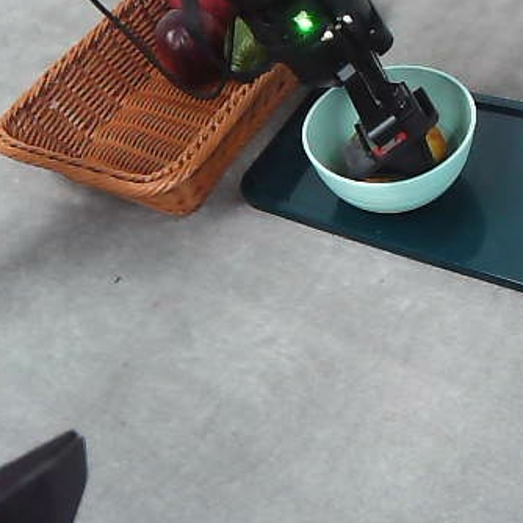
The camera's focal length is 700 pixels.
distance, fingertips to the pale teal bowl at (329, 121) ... 16.1 in
